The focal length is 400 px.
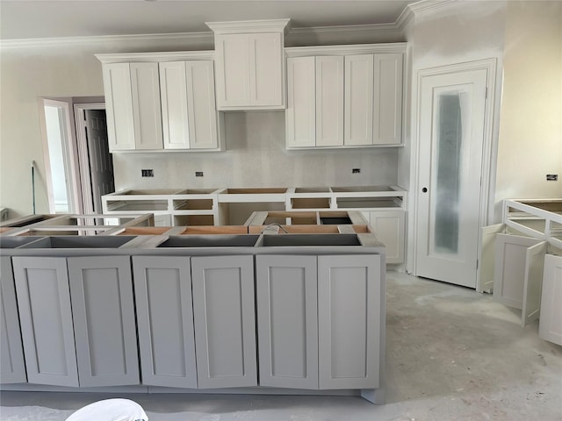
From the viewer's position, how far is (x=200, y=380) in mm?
2016

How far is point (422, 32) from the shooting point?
369cm

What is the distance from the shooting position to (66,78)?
470 centimetres

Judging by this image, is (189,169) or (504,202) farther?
(189,169)

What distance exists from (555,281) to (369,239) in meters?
1.40

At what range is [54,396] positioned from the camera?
2166 mm

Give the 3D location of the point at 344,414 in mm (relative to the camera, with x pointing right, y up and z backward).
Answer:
(320, -1025, -2000)

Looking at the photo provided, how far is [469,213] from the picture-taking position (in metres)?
3.55

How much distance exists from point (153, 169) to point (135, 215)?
188cm

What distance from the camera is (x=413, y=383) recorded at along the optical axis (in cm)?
226

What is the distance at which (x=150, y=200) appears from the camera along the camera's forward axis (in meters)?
4.68

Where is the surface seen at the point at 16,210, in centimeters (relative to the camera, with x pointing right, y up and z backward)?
(-331, 1, -498)

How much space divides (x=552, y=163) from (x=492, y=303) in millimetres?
1283

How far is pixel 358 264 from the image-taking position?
1.92 m

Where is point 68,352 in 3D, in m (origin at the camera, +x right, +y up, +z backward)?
(-1.08, -0.72, -2.02)

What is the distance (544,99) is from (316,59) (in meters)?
2.10

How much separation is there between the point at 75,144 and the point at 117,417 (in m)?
5.06

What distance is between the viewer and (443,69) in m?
3.57

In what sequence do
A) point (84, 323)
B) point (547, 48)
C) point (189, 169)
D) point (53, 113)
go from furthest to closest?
point (53, 113) > point (189, 169) > point (547, 48) > point (84, 323)

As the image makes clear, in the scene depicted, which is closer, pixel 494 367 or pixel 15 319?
pixel 15 319

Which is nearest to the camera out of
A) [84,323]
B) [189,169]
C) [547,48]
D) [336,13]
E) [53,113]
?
[84,323]

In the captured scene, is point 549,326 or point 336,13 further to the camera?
point 336,13

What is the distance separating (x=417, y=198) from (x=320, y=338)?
2373mm
